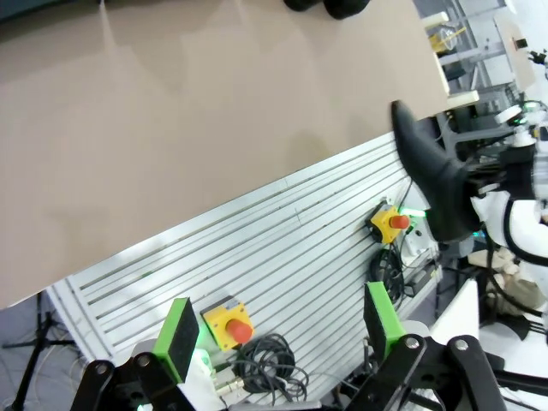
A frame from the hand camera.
Which sits closer to the camera, the spot at pixel (512, 196) or the spot at pixel (34, 284), in this frame?
A. the spot at pixel (512, 196) B. the spot at pixel (34, 284)
Answer: B.
Which sits closer to the camera, the spot at pixel (47, 195) or the spot at pixel (404, 44), in this frame?
A. the spot at pixel (47, 195) B. the spot at pixel (404, 44)
Answer: A.
Which sits closer to the camera, the spot at pixel (331, 116) or the spot at pixel (436, 159), in this frame?
A. the spot at pixel (436, 159) B. the spot at pixel (331, 116)
Answer: A.
camera to the spot at pixel (498, 210) distance pls
A. 16.2cm B. 58.8cm C. 24.9cm D. 38.3cm
Answer: B.
Find the distance between the spot at pixel (512, 196) and the spot at pixel (331, 116).
A. 77.1cm B. 35.6cm
Answer: B.
What is the distance between the spot at pixel (34, 284) and the spot at pixel (47, 195), measured point to point?
A. 2.7cm B. 5.7cm C. 11.8cm
Answer: C.
